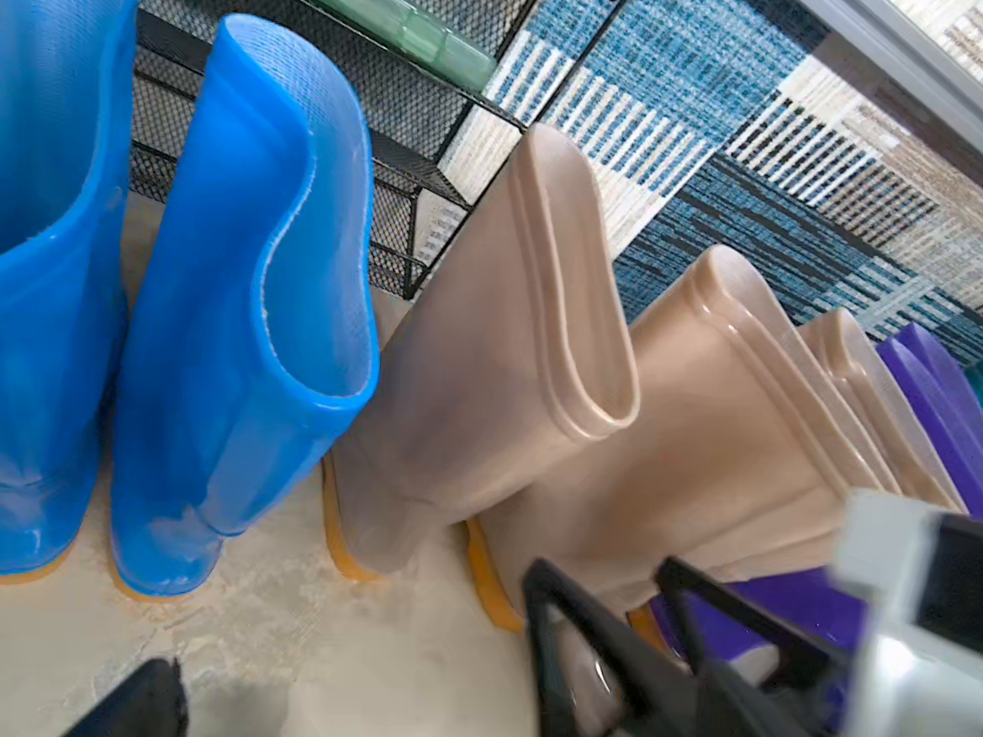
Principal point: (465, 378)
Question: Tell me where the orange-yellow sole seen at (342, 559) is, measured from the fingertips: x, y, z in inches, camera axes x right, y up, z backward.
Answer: (-2.7, -2.8, -11.7)

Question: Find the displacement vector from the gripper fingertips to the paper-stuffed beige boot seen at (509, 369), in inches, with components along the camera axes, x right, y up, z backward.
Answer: (1.1, 2.0, -5.4)

